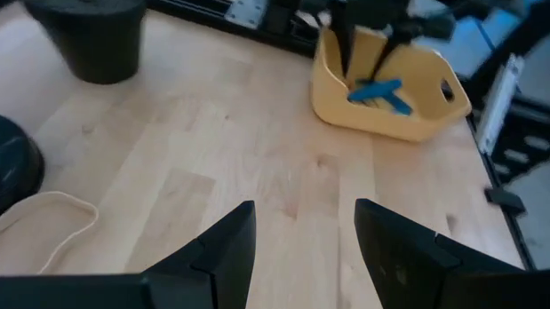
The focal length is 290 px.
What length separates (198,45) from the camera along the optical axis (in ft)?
1.459

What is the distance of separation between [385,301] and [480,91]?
21.55 inches

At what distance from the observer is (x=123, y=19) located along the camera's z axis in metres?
0.295

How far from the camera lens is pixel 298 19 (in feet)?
1.629

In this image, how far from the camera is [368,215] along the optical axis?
0.091 meters

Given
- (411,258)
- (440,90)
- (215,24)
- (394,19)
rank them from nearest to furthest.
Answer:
(411,258) → (394,19) → (440,90) → (215,24)

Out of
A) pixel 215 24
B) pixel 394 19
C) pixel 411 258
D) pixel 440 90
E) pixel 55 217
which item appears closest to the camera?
pixel 411 258

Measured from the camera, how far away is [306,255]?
282mm

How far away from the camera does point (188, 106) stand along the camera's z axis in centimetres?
36.5

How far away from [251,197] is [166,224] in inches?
3.43

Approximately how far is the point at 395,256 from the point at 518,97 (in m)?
0.648

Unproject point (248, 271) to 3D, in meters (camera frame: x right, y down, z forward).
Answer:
(-0.008, 0.036, 0.089)

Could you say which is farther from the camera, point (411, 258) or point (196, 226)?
point (196, 226)

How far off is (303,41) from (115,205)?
0.379 metres

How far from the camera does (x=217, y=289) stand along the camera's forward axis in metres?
0.060

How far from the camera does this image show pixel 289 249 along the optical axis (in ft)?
0.923

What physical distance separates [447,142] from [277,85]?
0.913ft

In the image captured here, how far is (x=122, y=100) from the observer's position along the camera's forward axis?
0.346m

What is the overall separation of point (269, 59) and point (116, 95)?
0.233 m

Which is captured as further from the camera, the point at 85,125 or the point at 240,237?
the point at 85,125

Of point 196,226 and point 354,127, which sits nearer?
point 196,226

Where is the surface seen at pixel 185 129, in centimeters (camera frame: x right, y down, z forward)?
(-10.6, -3.0, 34.2)

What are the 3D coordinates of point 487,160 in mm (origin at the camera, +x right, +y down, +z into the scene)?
(330, 9, 441)
